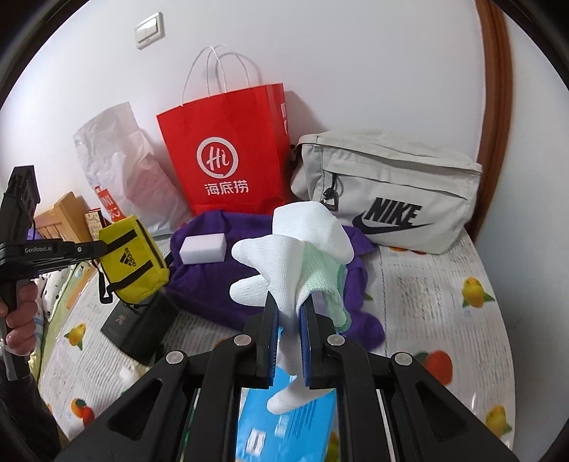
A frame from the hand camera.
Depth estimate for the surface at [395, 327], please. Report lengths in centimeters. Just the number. 26.1
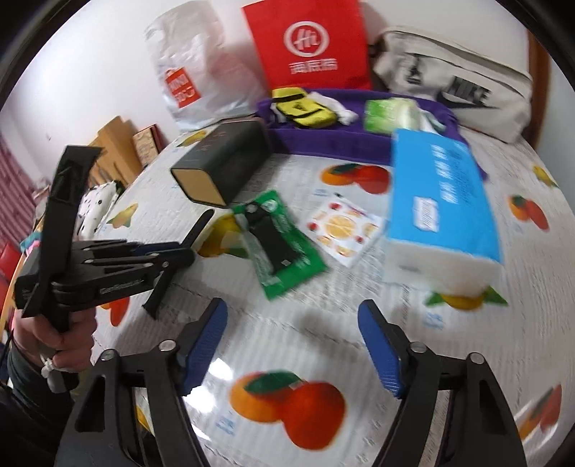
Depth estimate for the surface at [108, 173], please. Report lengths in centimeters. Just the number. 87.9
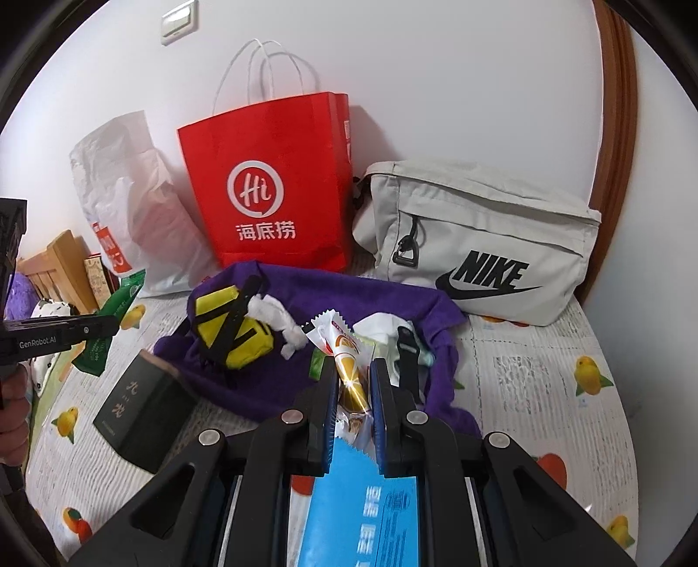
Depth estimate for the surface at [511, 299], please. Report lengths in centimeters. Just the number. 30.6
